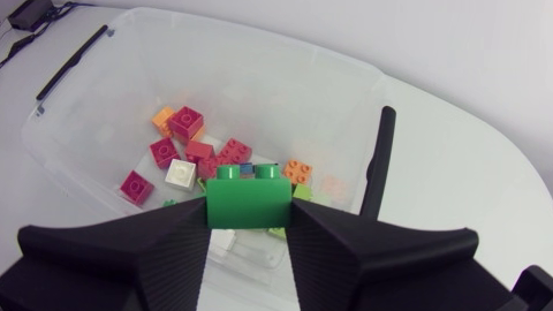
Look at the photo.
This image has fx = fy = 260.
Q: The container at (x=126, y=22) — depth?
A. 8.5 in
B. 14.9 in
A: A.
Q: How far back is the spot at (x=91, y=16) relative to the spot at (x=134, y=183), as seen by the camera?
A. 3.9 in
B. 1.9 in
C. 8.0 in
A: C.
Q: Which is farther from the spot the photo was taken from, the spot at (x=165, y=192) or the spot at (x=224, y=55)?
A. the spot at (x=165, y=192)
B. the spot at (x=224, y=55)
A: A.
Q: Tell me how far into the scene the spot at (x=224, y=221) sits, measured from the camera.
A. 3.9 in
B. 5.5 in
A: A.
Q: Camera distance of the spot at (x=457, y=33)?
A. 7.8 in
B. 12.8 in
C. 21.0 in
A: B.
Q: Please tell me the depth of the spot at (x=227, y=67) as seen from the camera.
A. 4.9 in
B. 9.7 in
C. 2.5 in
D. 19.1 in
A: B.
